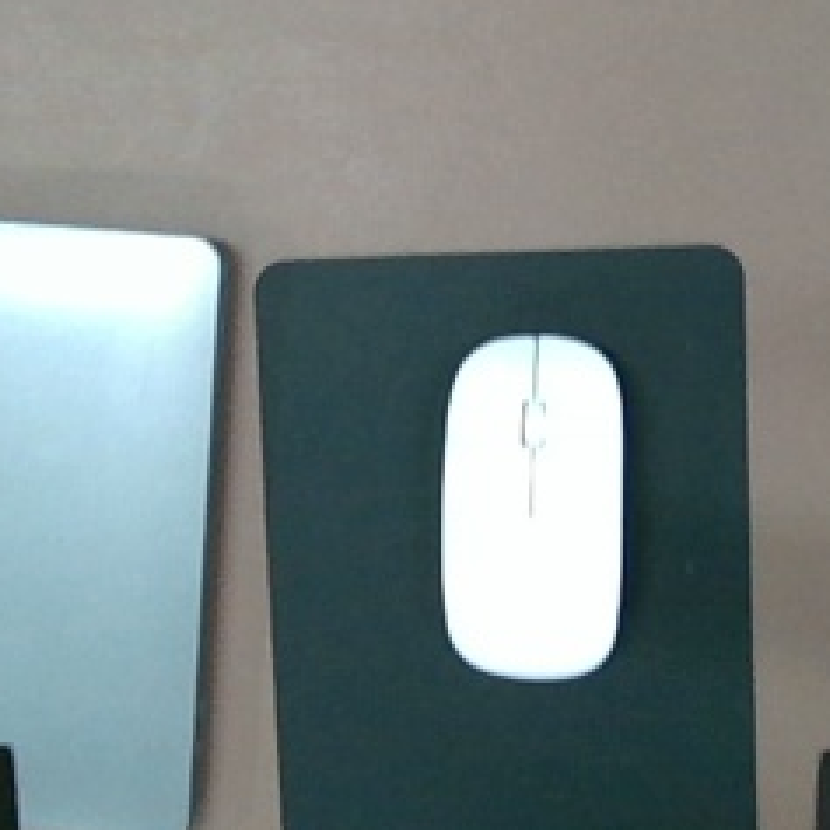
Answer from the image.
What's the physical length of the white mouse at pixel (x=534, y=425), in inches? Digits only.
4.4
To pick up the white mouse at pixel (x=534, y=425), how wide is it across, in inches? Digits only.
2.3
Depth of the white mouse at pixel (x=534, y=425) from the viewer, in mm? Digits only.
435
